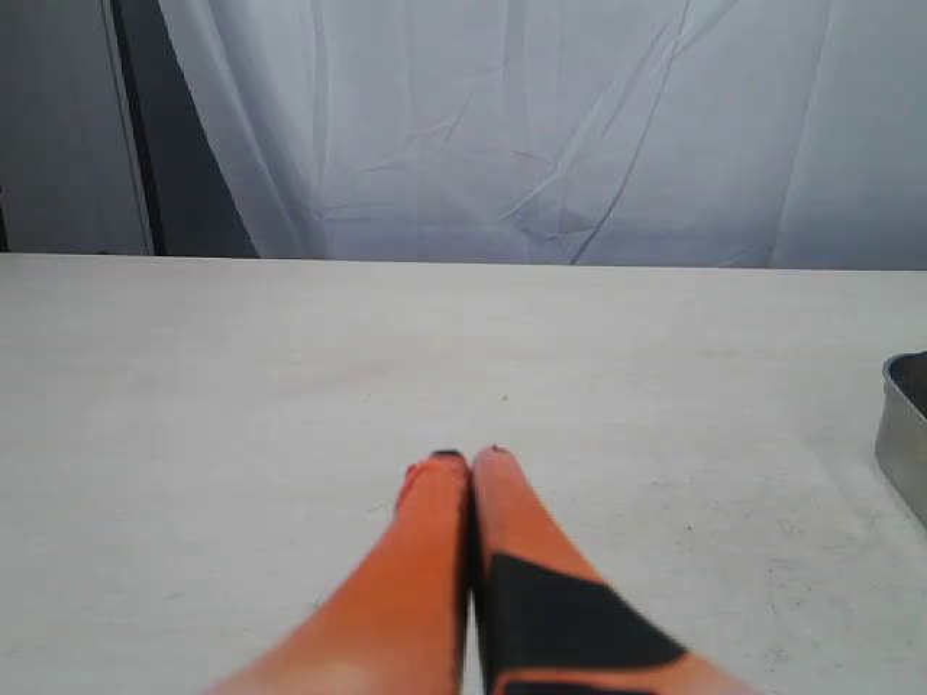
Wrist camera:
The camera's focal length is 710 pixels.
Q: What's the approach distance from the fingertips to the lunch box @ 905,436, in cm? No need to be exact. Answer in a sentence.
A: The fingertips would draw level with the lunch box @ 905,436 after a forward move of 26 centimetres.
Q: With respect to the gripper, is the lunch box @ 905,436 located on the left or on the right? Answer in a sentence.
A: To bring the tool in line with the lunch box @ 905,436, nudge it right.
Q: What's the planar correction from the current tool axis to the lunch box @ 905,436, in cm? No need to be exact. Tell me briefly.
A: Move the gripper 25 centimetres right and 14 centimetres down.
